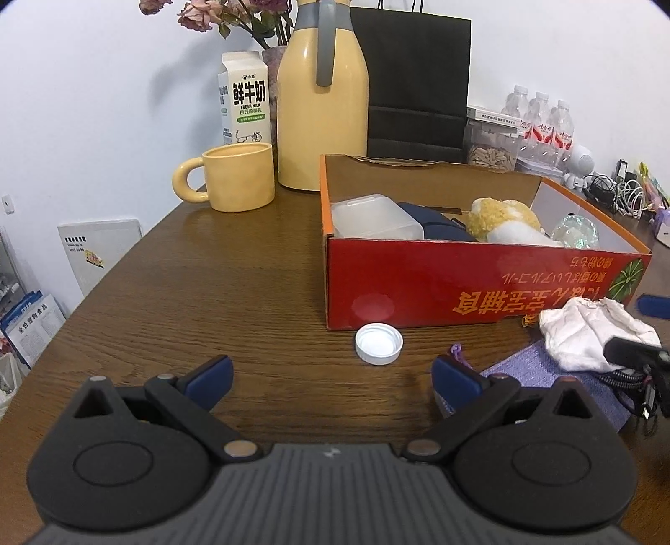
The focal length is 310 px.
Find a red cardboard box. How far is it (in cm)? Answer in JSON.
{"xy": [396, 282], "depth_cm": 18.7}
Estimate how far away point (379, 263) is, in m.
0.18
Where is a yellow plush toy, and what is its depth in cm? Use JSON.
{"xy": [498, 222], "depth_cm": 25.7}
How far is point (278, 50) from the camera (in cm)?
42.9
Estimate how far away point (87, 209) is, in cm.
75.3
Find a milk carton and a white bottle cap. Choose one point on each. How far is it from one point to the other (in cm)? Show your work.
Milk carton: at (243, 78), depth ≈ 42.3 cm
White bottle cap: at (377, 341), depth ≈ 19.3 cm
Gap in the image plane ≈ 41.0 cm
Depth gap = 42.3 − 19.3 = 23.0 cm
Straight-line distance = √(gap in the image plane² + depth gap²) = √(41.0² + 23.0²) = 47.0 cm
